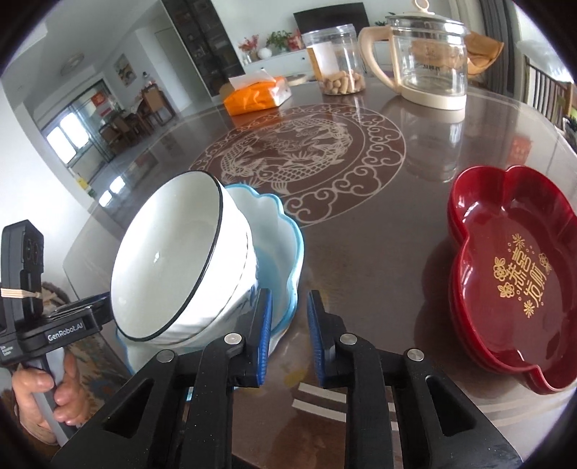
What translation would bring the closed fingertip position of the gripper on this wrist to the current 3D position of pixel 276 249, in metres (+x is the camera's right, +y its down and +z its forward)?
(-0.007, -0.030, 0.014)

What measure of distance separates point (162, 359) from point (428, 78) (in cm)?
49.7

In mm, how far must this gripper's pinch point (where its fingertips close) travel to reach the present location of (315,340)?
50

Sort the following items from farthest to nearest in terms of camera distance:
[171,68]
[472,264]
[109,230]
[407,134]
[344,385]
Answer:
1. [171,68]
2. [109,230]
3. [407,134]
4. [472,264]
5. [344,385]

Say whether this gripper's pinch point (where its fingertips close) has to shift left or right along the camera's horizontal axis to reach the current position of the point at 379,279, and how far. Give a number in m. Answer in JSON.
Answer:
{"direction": "right", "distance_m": 0.070}

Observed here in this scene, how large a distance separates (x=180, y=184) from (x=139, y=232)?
5.0 centimetres

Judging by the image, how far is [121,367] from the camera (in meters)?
0.17

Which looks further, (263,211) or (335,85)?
(335,85)

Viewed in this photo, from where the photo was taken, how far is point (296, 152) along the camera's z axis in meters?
0.29

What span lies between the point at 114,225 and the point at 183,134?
0.34 m

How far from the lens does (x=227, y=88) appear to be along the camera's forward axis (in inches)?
95.88

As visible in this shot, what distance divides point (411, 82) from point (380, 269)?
383 mm

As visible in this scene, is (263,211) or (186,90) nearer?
(263,211)

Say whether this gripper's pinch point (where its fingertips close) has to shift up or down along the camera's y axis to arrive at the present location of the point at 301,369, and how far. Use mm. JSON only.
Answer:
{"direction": "down", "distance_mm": 55}

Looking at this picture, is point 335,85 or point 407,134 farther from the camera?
point 335,85

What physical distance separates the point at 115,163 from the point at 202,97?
2.34 metres

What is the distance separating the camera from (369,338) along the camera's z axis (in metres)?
0.14

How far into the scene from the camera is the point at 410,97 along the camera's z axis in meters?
0.30

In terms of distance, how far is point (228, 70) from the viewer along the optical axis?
8.208 ft

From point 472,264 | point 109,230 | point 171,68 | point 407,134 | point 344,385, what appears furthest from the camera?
point 171,68

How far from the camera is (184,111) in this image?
11.391 feet

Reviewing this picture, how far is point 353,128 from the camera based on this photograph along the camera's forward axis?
0.29 m

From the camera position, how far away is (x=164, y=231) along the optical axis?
0.14m

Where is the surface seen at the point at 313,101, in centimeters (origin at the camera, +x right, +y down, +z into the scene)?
(6.0, -29.0, 40.4)

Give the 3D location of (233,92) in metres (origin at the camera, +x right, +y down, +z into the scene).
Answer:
(-0.128, -0.363, 0.458)

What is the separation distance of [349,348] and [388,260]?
11.3cm

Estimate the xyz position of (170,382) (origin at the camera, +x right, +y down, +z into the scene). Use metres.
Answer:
(-0.036, 0.045, 0.052)
